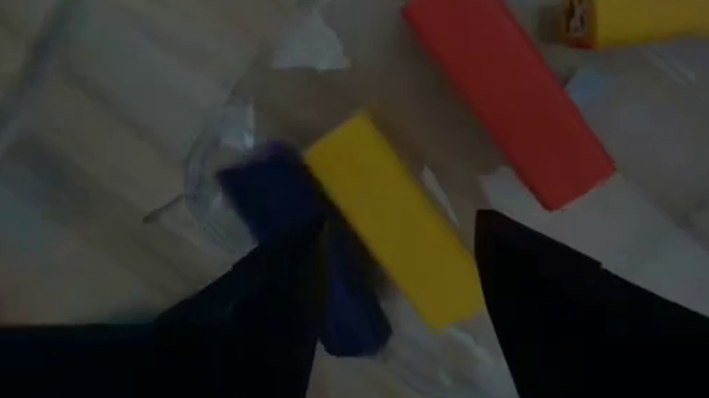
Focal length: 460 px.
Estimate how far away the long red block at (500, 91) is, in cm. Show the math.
Real span ≈ 2.3 cm
Endpoints: (473, 111), (542, 62)
Span in the image = √((542 - 473)² + (111 - 62)²) = 85 px
Distance from the camera = focal length · real span / span in the image = 460 · 2.3 / 85 = 12.4 cm
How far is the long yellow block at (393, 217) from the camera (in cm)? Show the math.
Real span ≈ 7.4 cm
Endpoints: (331, 133), (468, 316)
Span in the image = √((468 - 331)² + (316 - 133)²) = 229 px
Distance from the camera = focal length · real span / span in the image = 460 · 7.4 / 229 = 14.9 cm
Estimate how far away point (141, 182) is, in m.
0.17
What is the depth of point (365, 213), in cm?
14.2
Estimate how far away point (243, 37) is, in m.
0.15
